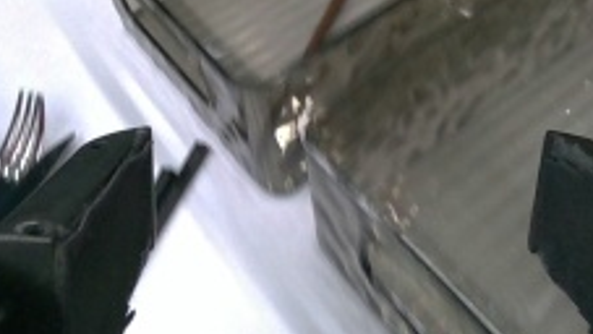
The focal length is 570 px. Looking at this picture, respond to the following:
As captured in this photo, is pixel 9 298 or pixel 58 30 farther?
pixel 58 30

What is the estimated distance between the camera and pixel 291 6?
1.013 feet

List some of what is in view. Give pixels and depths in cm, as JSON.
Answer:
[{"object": "bins", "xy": [547, 69], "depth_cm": 27.0}]

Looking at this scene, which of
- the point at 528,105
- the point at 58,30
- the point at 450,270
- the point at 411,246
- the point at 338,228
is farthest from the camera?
the point at 58,30

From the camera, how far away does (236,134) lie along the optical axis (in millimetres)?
230

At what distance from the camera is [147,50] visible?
0.29m

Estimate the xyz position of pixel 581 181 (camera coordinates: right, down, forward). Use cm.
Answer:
(4.3, 0.2, 8.7)

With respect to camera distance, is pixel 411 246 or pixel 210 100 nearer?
pixel 411 246

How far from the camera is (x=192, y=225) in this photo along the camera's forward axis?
0.24 m

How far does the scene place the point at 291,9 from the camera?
0.31 metres

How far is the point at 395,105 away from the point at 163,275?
11.5 cm

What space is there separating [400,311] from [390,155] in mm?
75

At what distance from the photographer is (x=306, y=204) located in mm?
244

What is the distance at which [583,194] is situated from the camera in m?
0.09

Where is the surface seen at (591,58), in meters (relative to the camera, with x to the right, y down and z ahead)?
(0.142, -0.052, 0.271)

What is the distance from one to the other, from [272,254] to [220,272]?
0.02m

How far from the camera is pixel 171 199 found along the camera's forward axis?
0.820ft

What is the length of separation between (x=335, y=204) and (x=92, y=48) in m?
0.20
